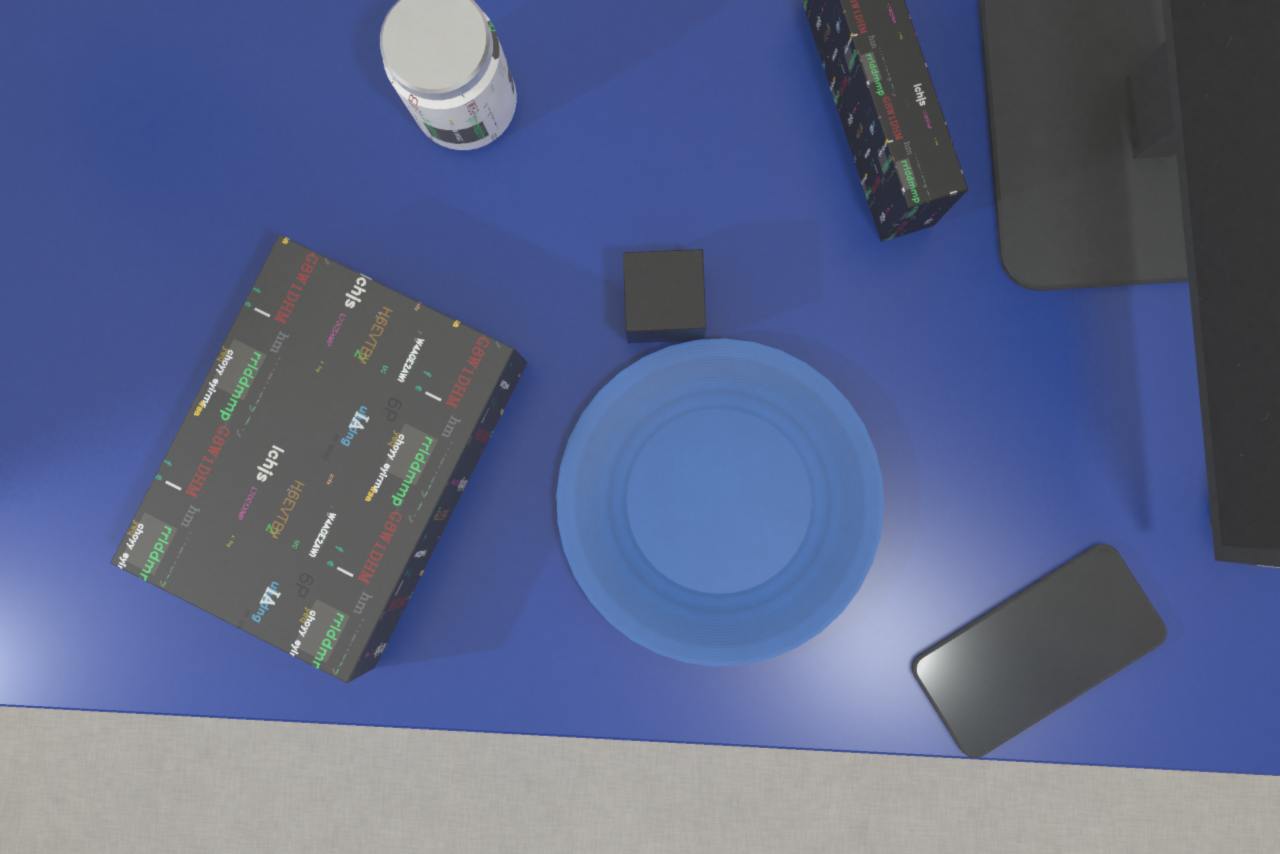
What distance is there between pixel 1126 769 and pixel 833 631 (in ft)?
3.714

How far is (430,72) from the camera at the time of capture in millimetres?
665

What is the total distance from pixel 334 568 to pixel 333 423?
0.088 metres

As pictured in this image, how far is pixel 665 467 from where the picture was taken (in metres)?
0.746

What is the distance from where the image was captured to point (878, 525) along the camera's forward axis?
728 millimetres

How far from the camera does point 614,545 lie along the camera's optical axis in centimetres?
73.8

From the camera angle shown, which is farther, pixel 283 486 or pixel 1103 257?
pixel 1103 257

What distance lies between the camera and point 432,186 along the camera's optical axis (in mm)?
767

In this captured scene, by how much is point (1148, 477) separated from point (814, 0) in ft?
1.246

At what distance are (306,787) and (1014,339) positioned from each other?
1317 mm

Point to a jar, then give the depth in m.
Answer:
(449, 70), 0.665 m

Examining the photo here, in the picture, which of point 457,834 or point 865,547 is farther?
point 457,834

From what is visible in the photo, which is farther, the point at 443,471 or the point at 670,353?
the point at 670,353

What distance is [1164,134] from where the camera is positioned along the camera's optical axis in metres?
0.700

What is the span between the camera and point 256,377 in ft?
2.270

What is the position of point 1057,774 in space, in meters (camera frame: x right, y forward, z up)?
(0.605, 1.645, -0.504)

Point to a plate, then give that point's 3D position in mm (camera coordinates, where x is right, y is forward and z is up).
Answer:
(720, 502), at (53, 743, -49)

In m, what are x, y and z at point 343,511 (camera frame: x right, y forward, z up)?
(-0.179, 0.685, -0.051)

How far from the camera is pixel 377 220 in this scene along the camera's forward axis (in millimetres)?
766
